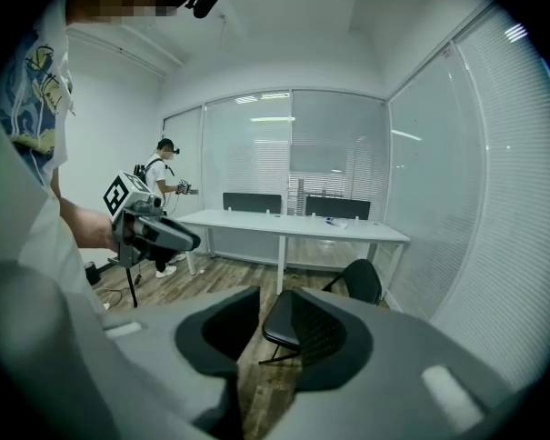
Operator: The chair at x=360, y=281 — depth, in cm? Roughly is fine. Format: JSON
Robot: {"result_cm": 54}
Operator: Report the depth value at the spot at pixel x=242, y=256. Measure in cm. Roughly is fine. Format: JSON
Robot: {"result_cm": 199}
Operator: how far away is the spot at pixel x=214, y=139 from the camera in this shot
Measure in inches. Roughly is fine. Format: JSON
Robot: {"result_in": 65}
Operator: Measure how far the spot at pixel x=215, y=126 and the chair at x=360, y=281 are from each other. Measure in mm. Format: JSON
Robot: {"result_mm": 2275}
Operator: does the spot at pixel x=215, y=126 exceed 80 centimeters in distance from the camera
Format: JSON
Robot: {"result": true}
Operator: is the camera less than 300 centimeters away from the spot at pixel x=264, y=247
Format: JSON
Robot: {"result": true}
